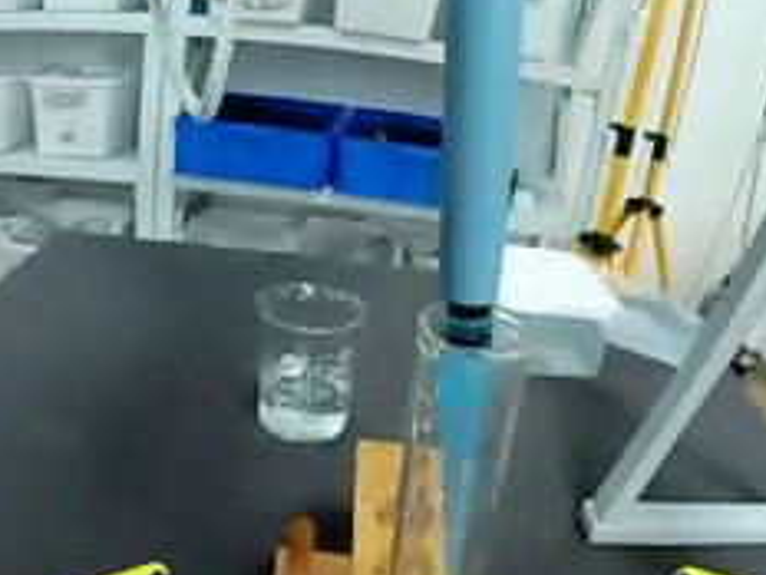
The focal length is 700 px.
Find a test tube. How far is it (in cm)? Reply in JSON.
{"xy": [467, 388], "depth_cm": 12.2}
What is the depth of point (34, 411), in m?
0.403
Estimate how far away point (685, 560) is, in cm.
37.7
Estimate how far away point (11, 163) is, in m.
1.715
